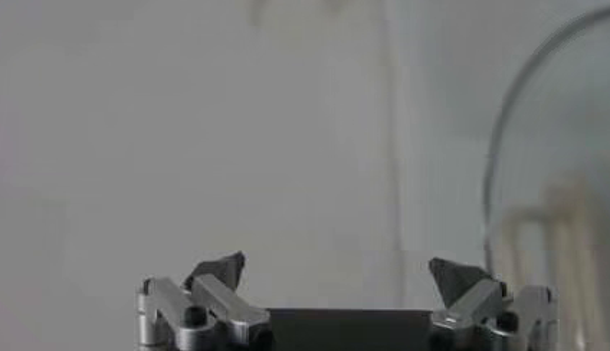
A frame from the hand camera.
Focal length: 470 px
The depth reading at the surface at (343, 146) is 637mm.
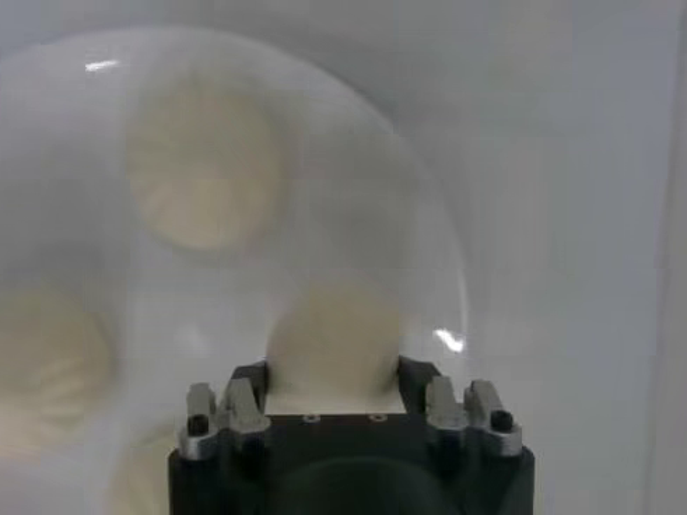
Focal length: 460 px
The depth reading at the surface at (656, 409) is 360mm.
